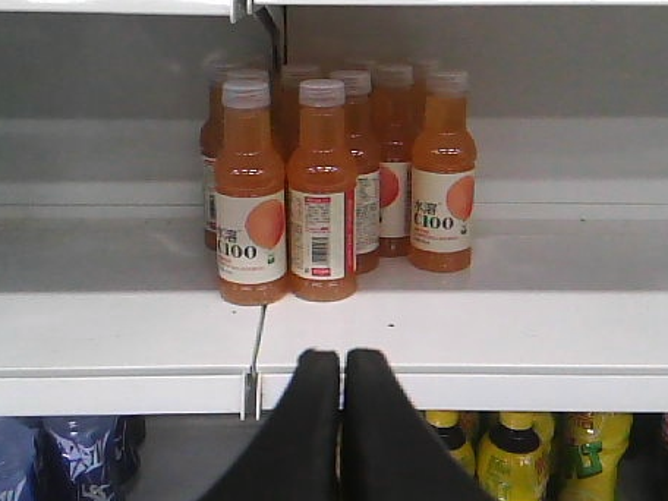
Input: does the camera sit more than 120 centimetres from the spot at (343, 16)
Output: Nope.
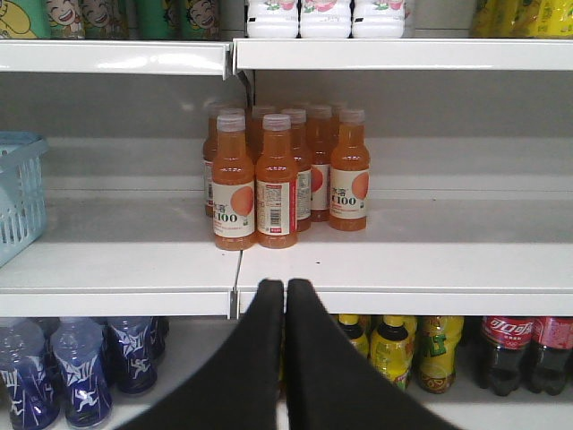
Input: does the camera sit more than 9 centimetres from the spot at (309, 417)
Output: Nope.
